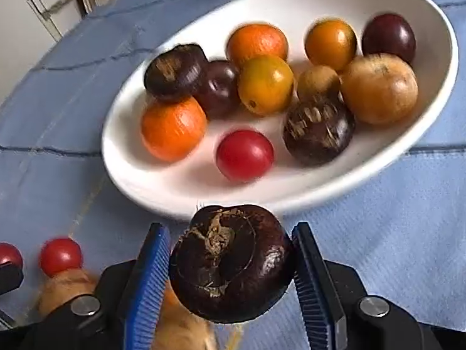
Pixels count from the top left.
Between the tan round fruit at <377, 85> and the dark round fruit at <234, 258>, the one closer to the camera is the dark round fruit.
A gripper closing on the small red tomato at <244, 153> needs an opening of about 0.031m.
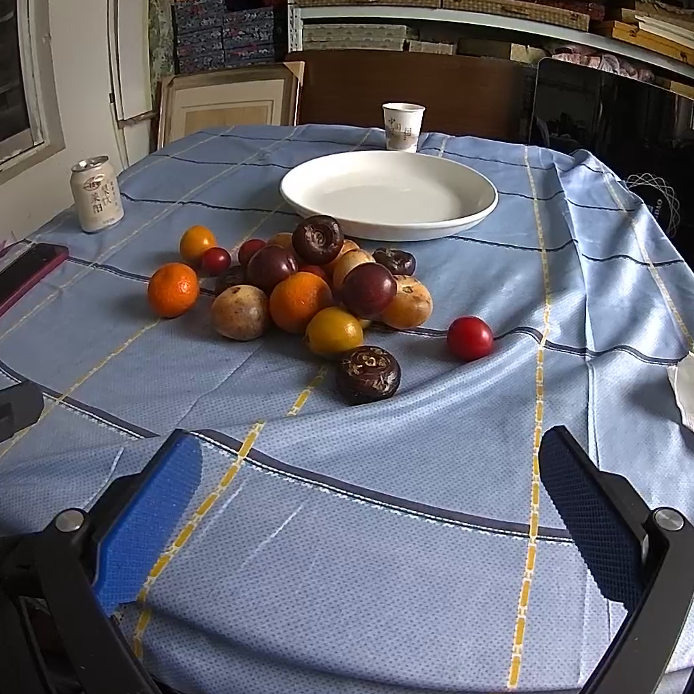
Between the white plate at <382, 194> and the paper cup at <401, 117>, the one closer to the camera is the white plate.
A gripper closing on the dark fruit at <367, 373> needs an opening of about 0.040m.
